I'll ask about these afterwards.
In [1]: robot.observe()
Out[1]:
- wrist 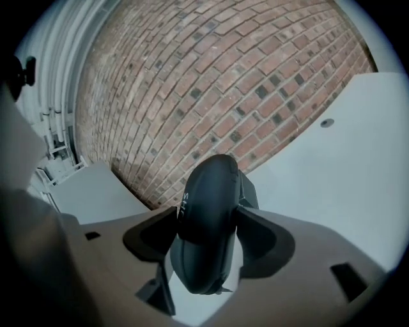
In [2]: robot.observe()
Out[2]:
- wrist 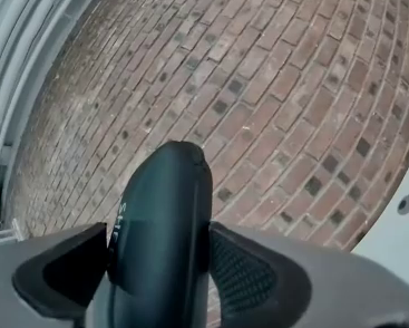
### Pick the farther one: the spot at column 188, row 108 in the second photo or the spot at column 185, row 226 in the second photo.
The spot at column 188, row 108 in the second photo

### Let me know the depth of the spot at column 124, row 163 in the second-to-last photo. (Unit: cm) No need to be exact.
60 cm

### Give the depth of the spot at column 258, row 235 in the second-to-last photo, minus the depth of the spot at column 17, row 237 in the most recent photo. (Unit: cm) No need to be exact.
-68 cm

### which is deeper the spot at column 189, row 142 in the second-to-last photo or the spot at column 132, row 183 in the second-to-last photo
The spot at column 132, row 183 in the second-to-last photo

